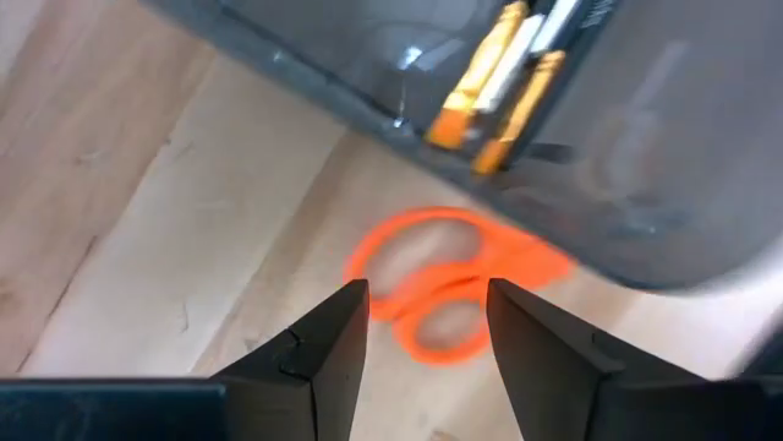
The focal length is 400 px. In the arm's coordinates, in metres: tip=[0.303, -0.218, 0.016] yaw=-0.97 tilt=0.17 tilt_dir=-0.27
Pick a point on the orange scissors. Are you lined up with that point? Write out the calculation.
Orange scissors: pixel (515, 256)
Going straight down, the gripper lands at: (413, 260)
Offset right in the picture ≈ 0.037 m
Offset up in the picture ≈ 0.000 m
Picture right, in the arm's axes = (cos(yaw), sin(yaw)) = (cos(-0.97), sin(-0.97)) = (0.565, -0.825)
Picture up, in the arm's axes = (-sin(yaw), cos(yaw)) = (0.825, 0.565)
Move = offset right × picture right + offset up × picture up = 0.037 × (0.565, -0.825) + 0.000 × (0.825, 0.565) = (0.021, -0.031) m
New position = tip + move = (0.303, -0.218) + (0.021, -0.031) = (0.324, -0.249) m
Distance to move = √(0.021² + (-0.031)²) = 0.037 m
Lined up (within 0.02 m)? 0.037 ≥ 0.02, so no
